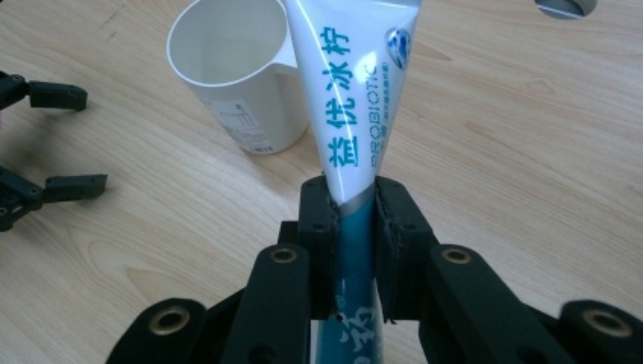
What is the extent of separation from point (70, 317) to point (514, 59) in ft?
1.329

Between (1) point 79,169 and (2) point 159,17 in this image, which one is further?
(2) point 159,17

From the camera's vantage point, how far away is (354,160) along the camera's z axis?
9.1cm

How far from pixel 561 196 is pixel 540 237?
35mm

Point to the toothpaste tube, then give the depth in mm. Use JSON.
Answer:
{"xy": [349, 97], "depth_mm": 90}

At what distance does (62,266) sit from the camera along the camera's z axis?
257 millimetres

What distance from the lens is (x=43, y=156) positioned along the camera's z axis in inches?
11.82

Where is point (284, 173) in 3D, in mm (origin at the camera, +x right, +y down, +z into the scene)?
(-29, -6, 262)

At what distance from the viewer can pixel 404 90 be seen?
10.91 inches

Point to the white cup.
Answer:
(235, 75)

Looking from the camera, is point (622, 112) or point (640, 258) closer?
point (640, 258)

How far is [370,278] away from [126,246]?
0.235 m

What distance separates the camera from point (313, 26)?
0.090 meters

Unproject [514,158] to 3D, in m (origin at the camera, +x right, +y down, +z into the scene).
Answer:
(0.145, -0.017, 0.245)

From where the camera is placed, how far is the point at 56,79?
332 mm

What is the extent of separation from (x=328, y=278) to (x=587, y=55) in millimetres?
317

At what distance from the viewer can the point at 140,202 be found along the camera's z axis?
0.271m

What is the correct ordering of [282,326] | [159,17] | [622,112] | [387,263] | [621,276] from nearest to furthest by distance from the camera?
[282,326], [387,263], [621,276], [622,112], [159,17]

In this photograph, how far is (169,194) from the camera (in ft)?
0.890
